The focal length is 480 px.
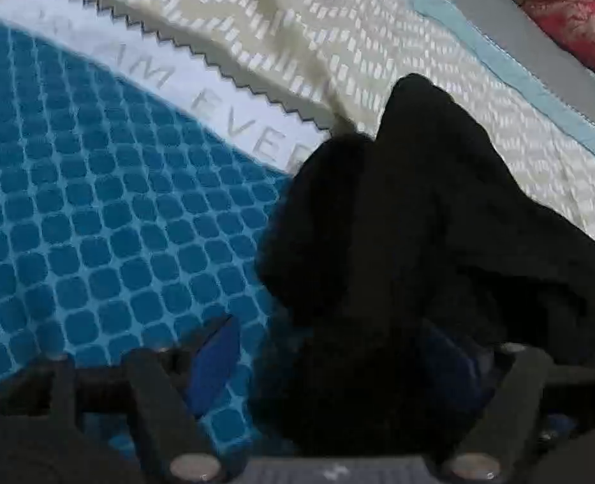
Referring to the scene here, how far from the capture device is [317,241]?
18.7cm

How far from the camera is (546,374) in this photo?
84 mm

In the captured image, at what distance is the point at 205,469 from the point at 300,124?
0.207m

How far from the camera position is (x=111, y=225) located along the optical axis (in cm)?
16.1

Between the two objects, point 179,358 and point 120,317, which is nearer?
point 179,358

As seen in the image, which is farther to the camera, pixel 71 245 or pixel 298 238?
pixel 298 238

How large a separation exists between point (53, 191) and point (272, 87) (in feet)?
0.449

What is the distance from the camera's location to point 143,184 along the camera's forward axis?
176 millimetres

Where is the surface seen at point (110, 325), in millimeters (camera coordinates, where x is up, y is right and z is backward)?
(-27, -61, -144)

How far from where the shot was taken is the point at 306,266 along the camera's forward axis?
7.17 inches

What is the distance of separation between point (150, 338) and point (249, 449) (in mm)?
48

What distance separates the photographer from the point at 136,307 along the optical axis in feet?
0.495

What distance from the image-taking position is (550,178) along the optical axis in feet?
1.329

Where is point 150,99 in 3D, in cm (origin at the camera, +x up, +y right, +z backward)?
(6.2, -6.7, -20.0)

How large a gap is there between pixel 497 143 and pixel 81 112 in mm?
335

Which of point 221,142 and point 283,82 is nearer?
point 221,142

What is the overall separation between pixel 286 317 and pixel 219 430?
0.050m

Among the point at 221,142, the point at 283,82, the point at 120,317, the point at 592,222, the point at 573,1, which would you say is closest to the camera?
the point at 120,317

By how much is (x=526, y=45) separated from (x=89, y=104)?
62.3 centimetres

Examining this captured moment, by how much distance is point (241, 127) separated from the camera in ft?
0.734

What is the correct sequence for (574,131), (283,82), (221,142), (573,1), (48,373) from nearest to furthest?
1. (48,373)
2. (221,142)
3. (283,82)
4. (574,131)
5. (573,1)

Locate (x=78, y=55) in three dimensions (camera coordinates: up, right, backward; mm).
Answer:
(84, -103, -192)

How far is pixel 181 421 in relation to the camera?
0.073 m
